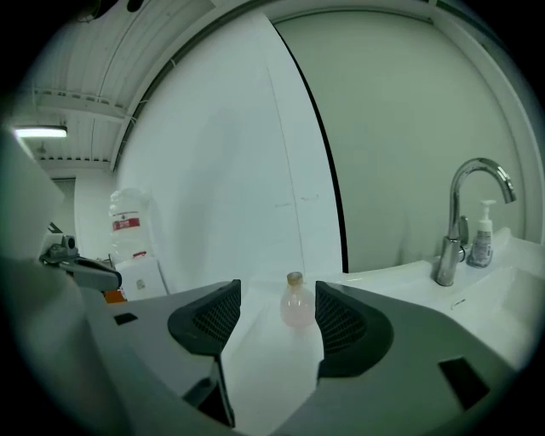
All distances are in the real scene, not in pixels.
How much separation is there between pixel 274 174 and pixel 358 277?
33.9 cm

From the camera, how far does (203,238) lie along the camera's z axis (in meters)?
0.457

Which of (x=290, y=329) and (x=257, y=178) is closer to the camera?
(x=290, y=329)

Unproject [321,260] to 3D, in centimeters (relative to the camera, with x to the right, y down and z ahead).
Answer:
(11.7, 10.4, 29.7)

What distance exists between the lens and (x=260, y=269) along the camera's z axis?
0.369m

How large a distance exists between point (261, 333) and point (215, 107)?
0.704 m

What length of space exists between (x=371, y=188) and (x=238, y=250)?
1.424 feet

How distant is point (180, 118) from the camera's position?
0.475 meters

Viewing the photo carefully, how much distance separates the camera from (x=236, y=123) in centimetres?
35.6

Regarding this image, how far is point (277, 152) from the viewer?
1.038 feet

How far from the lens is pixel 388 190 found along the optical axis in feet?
0.910

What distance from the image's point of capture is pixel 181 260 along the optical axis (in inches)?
21.62

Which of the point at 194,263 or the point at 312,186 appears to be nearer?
the point at 312,186

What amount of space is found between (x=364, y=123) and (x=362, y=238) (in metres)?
0.342

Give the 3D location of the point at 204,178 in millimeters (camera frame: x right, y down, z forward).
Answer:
(-250, -144, 424)

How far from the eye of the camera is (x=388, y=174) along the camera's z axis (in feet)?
0.896

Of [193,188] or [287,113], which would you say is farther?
[193,188]

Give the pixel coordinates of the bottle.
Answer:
(295, 306)
